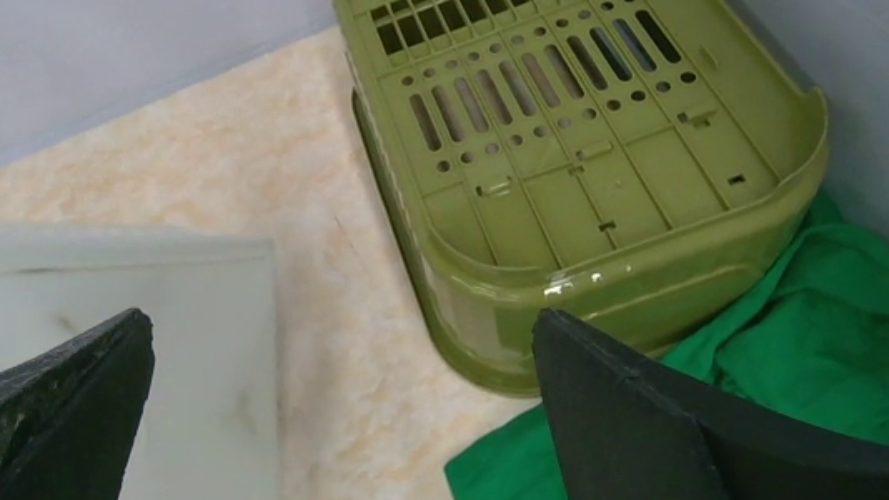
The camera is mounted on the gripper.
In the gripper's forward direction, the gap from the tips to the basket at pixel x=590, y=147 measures 0.21 m.
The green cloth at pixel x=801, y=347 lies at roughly 0.41 m from the camera.
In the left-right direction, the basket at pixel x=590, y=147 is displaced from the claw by 0.14 m right.
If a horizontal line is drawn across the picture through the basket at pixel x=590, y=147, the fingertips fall below it.
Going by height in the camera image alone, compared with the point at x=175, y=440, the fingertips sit higher.
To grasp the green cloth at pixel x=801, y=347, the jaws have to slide right.
